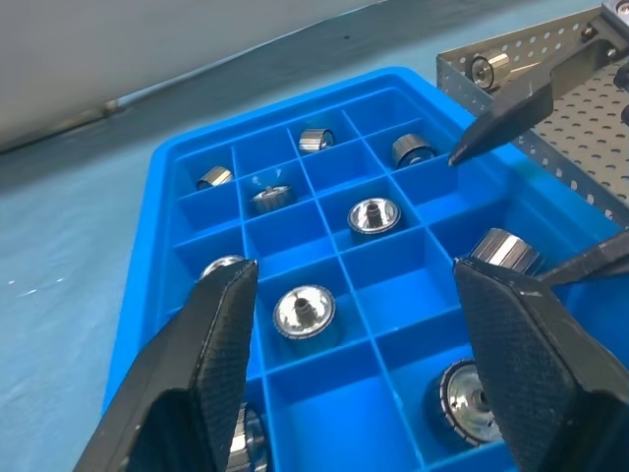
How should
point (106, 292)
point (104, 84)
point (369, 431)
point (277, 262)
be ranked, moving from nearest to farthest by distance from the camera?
point (369, 431)
point (277, 262)
point (106, 292)
point (104, 84)

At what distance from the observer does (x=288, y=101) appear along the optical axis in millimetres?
320

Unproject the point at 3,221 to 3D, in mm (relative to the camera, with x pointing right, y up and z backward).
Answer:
(-364, 23, -445)

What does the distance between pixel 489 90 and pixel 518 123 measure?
10.10 inches

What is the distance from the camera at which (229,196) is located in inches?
11.56

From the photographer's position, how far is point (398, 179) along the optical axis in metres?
0.256

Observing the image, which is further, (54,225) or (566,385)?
(54,225)

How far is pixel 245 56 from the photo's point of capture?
63.4cm

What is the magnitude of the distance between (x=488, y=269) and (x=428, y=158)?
20.2 cm

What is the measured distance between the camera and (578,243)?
0.169m

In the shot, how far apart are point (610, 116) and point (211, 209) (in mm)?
334

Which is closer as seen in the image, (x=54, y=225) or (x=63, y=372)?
(x=63, y=372)

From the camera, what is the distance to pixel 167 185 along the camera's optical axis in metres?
0.288

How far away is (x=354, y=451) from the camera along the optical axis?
0.544ft

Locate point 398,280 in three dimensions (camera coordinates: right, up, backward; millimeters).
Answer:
(48, -23, -224)

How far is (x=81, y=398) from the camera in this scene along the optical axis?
0.238 m

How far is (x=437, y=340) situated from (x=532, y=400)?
0.116 m

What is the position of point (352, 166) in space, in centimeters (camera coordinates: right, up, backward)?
(2.8, 5.7, -29.8)

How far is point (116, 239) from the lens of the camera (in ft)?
1.172

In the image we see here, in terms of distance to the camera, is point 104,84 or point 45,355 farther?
point 104,84

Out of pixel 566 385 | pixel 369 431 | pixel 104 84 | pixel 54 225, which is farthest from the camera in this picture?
pixel 104 84

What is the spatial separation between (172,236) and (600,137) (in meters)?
0.330
